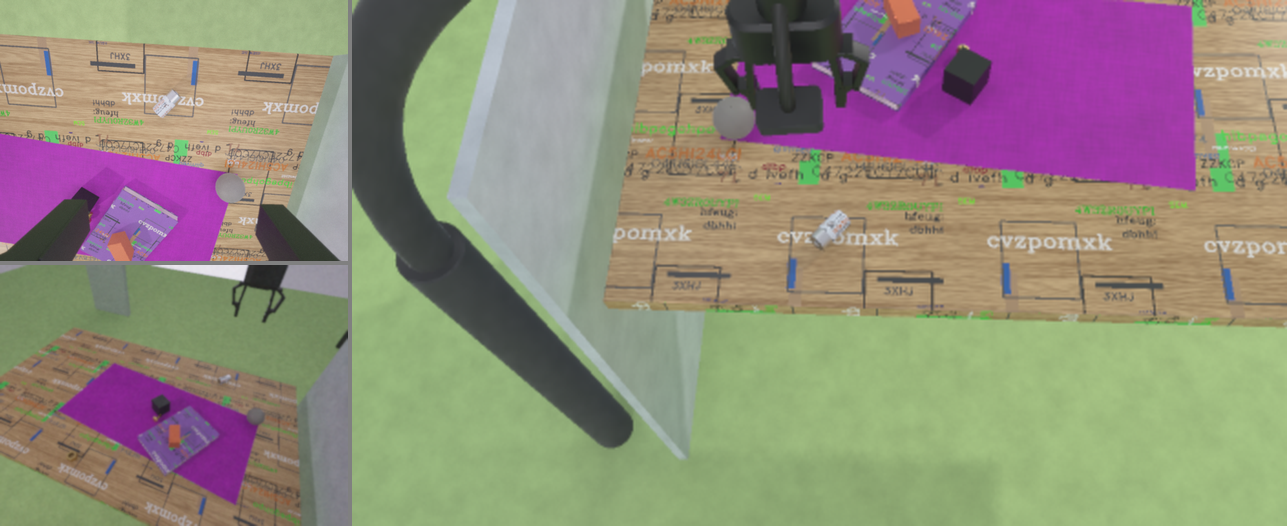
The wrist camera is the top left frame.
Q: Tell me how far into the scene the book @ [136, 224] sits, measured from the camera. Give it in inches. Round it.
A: 16
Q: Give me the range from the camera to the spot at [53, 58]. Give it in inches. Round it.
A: 13
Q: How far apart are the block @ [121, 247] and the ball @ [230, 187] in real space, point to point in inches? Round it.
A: 11
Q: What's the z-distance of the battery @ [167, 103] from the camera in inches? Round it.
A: 12
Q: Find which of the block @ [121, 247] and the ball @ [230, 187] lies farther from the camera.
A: block
